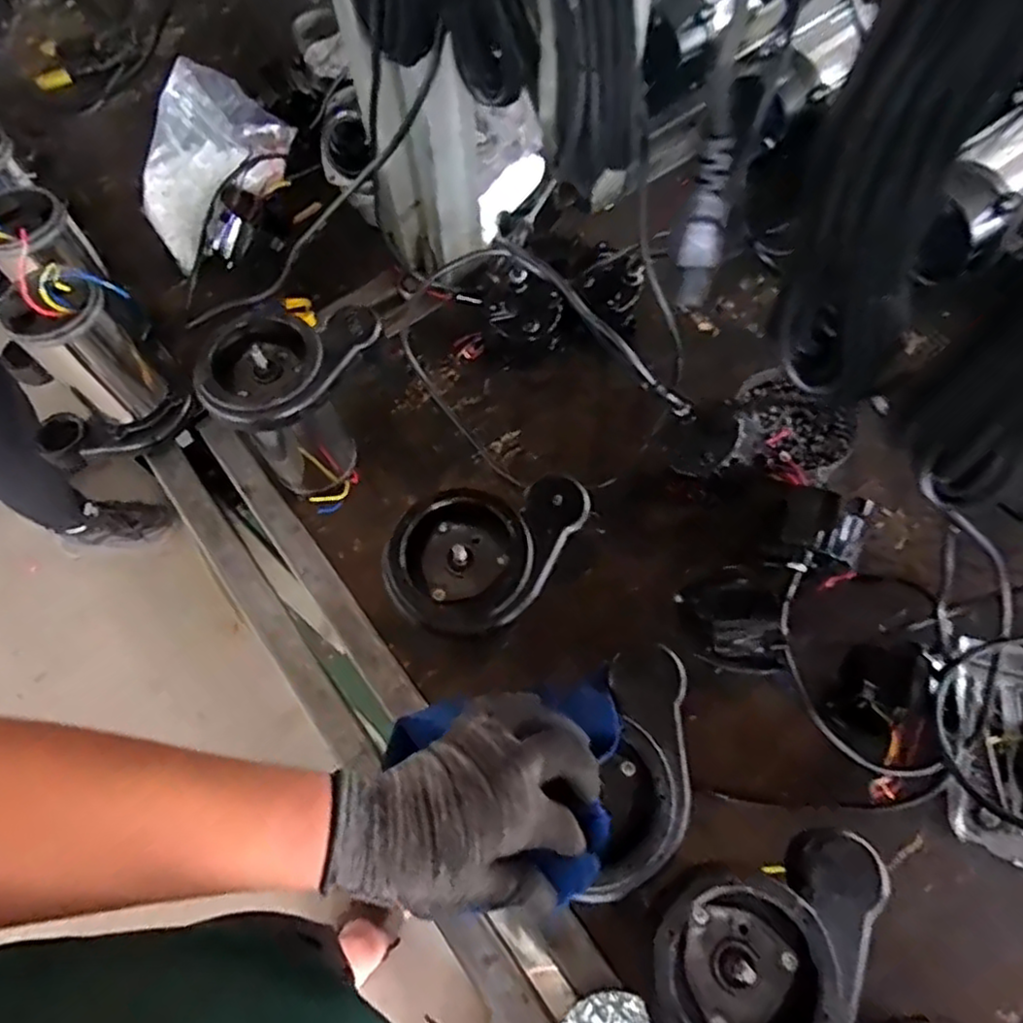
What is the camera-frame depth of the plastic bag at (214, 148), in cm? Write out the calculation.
Edges: (295, 128), (181, 271)
Actual size parallel to the image plane ≈ 23.4 cm
Size in the image = sqrt((295 - 181)^2 + (271 - 128)^2) = 183 px
Focal length ≈ 680 px
Depth = focal length * actual size / size in the image = 680 * 23.4 / 183 = 87.0 cm
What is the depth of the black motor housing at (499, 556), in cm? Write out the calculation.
Edges: (397, 523), (587, 522)
Actual size parallel to the image plane ≈ 15.1 cm
Size in the image = sqrt((587 - 397)^2 + (523 - 522)^2) = 190 px
Depth = focal length * actual size / size in the image = 680 * 15.1 / 190 = 54.0 cm
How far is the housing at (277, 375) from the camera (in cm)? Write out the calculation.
Edges: (205, 346), (375, 344)
Actual size parallel to the image plane ≈ 15.7 cm
Size in the image = sqrt((375 - 205)^2 + (346 - 344)^2) = 170 px
Depth = focal length * actual size / size in the image = 680 * 15.7 / 170 = 62.8 cm
